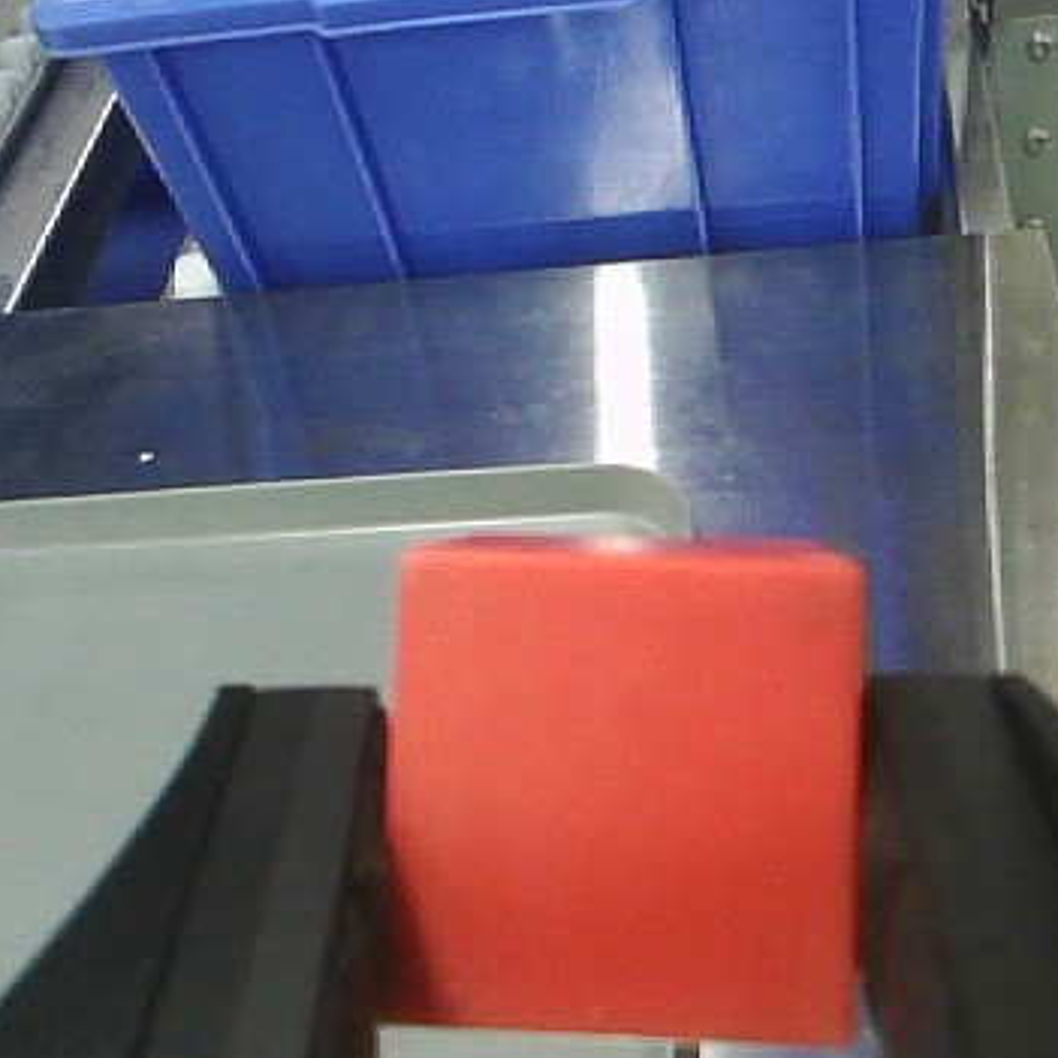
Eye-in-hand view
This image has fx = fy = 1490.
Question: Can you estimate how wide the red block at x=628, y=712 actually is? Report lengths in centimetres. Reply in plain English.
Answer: The red block at x=628, y=712 is roughly 3.3 cm across.

